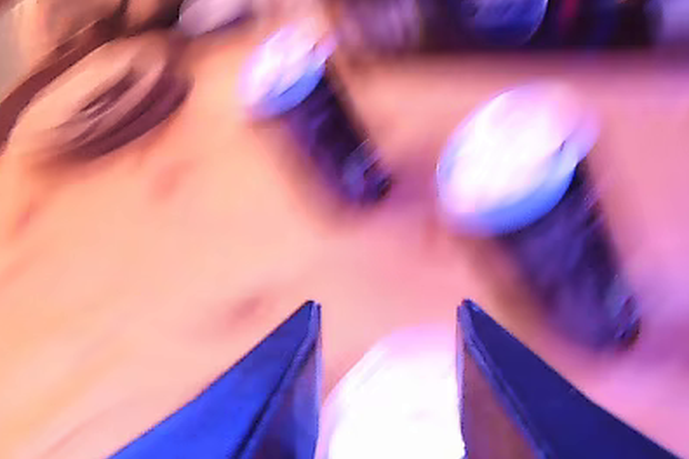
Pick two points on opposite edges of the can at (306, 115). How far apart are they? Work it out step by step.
True size: about 11.3 cm
Edge pixels: (271, 37), (344, 199)
Size in the image = sqrt((344 - 271)^2 + (199 - 37)^2) = 178 px
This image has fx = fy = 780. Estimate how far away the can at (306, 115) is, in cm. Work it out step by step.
Depth = focal length * true size / size in the image = 780 * 11.3 / 178 = 49.5 cm
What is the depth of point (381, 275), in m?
0.463
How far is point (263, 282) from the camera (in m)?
0.505
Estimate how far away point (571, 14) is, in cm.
50.9
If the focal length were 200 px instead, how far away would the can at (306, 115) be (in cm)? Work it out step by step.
Depth = focal length * true size / size in the image = 200 * 11.3 / 178 = 12.7 cm
